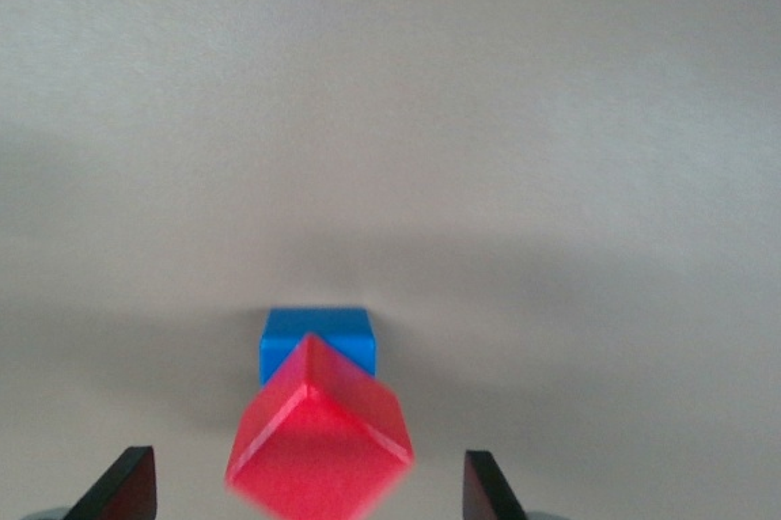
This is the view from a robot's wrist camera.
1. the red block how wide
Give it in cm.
6.3 centimetres.
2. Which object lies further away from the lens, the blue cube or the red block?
The blue cube.
